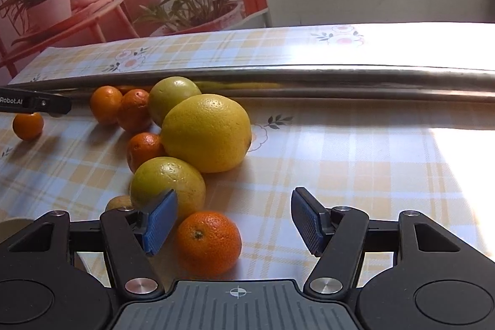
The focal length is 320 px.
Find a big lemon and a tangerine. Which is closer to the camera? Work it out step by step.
Big lemon: pixel (207, 130), depth: about 19.7 cm
Tangerine: pixel (207, 238), depth: about 15.7 cm
Compare the depths: 15.7 < 19.7
Closer: tangerine
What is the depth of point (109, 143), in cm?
28.4
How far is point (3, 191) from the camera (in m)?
0.27
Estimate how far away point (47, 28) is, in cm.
80.1
